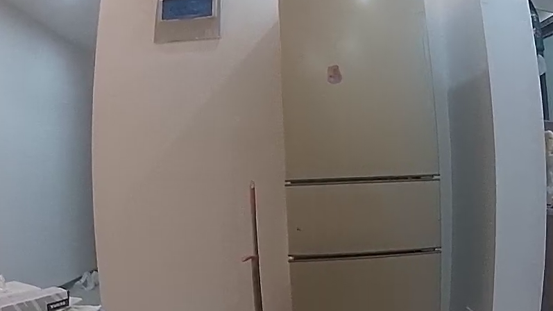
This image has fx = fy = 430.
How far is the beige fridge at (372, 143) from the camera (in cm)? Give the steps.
Physical span: about 50.8 cm
Edges: (285, 147), (436, 141)
Span in pixels = sqrt((436 - 285)^2 + (147 - 141)^2) = 151 px
Distance from the camera = focal length * physical span / span in pixels = 430 * 50.8 / 151 = 144.7 cm
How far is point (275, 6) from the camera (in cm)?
184.4
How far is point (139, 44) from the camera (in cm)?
183.3
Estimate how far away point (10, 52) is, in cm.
257.6
